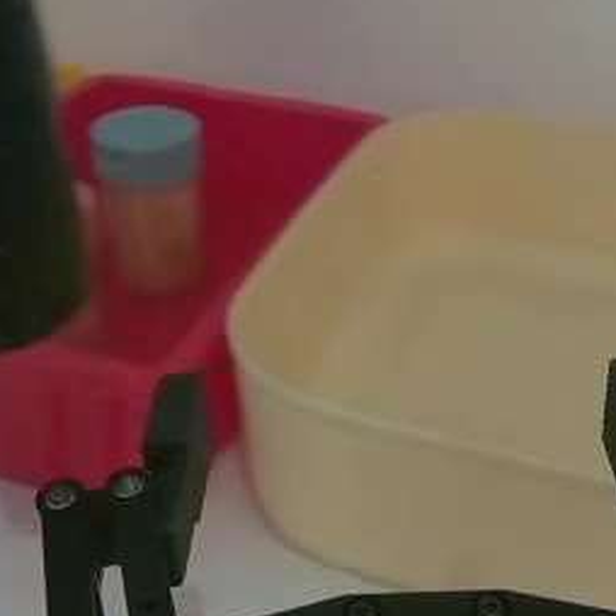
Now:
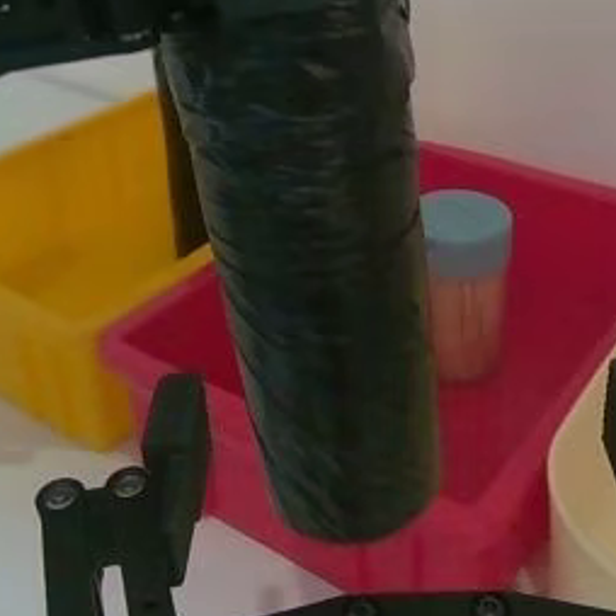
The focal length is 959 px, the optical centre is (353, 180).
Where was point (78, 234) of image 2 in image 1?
out of view
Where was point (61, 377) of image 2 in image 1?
out of view
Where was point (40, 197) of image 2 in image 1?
out of view
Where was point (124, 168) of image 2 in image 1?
out of view
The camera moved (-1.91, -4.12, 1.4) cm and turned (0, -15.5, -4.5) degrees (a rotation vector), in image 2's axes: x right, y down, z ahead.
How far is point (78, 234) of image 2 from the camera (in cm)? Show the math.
Same point in image 1: out of view, so can't triangulate
Estimated depth ≈ 53.5 cm
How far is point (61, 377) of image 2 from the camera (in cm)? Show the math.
Same point in image 1: out of view, so can't triangulate
Estimated depth ≈ 38.9 cm
